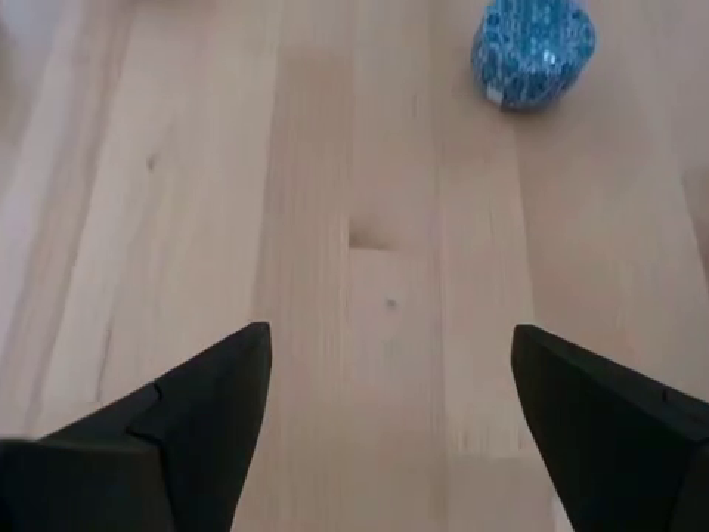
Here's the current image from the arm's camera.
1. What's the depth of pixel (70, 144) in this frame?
26.5 cm
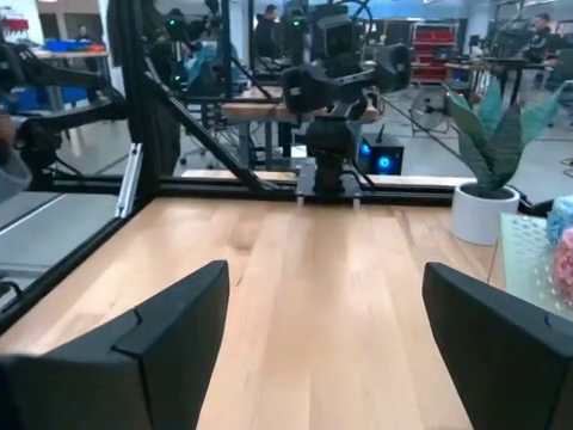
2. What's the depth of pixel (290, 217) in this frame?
68.9 cm
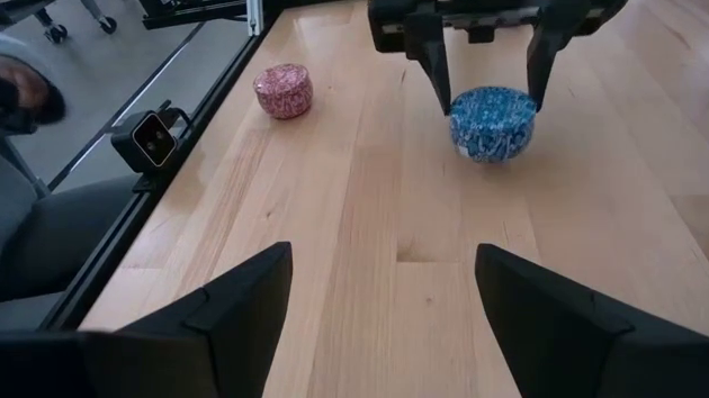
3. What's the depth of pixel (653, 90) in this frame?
32.8 cm
